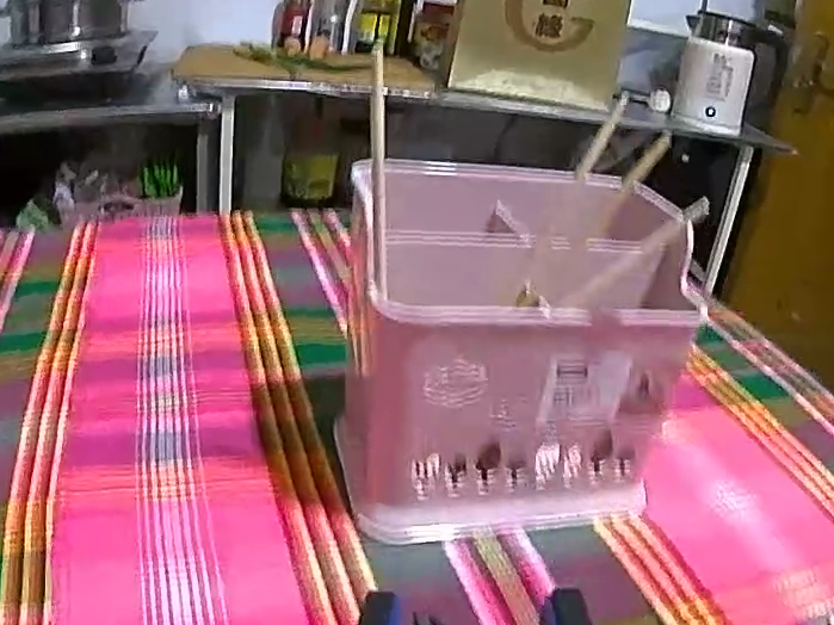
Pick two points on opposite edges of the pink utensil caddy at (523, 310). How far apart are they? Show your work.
Physical size ~ 17.4 cm
Opposite edges: (523, 169), (525, 529)
Size in the image = sqrt((525 - 523)**2 + (529 - 169)**2) = 360 px
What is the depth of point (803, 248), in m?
1.61
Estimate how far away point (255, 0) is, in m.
1.34
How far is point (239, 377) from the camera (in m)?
0.41
